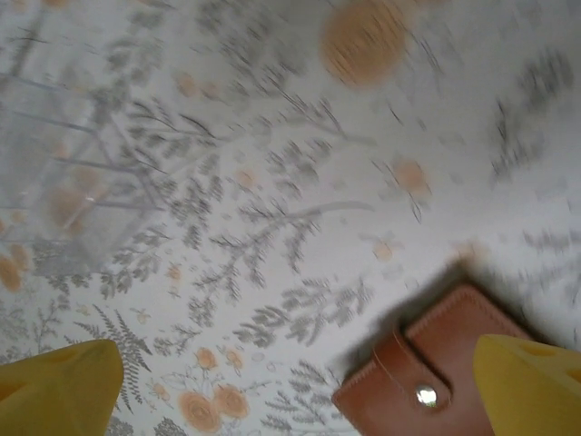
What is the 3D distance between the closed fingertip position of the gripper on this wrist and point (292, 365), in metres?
0.153

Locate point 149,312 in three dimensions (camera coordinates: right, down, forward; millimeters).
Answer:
(-115, 76, 281)

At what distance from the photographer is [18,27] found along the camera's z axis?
0.259 meters

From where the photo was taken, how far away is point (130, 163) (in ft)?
0.809

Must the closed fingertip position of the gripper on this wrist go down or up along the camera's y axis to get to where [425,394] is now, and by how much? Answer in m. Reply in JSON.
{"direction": "down", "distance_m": 0.050}

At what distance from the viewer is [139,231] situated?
0.261m

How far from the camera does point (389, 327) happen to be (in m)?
0.196

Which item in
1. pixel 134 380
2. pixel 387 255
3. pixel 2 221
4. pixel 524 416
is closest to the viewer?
pixel 524 416

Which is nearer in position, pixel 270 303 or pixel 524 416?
pixel 524 416

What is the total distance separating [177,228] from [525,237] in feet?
0.666

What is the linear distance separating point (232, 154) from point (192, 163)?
0.031 meters

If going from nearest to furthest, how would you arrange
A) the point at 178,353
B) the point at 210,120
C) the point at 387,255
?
the point at 387,255 < the point at 210,120 < the point at 178,353

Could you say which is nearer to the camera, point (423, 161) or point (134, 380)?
point (423, 161)

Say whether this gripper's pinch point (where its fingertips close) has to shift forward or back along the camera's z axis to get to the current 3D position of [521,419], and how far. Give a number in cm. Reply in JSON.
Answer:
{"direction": "back", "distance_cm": 1.8}

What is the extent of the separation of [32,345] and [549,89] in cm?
49.4

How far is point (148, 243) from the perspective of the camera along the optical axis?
0.260 meters

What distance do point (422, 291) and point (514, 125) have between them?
0.088 meters

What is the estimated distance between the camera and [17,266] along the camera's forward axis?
35.0 cm

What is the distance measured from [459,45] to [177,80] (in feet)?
0.507

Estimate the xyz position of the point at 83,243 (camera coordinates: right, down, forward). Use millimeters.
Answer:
(-176, 22, 294)

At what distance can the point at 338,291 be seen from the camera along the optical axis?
0.204 meters

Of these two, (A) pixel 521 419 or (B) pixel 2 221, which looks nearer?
(A) pixel 521 419

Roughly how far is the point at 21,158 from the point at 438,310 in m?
0.342

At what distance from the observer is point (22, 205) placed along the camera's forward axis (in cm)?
31.8

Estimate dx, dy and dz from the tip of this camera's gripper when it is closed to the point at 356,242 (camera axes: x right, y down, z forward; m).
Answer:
(0.033, -0.022, 0.098)

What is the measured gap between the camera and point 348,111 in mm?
175

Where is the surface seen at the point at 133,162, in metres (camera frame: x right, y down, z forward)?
(-0.111, -0.039, 0.245)
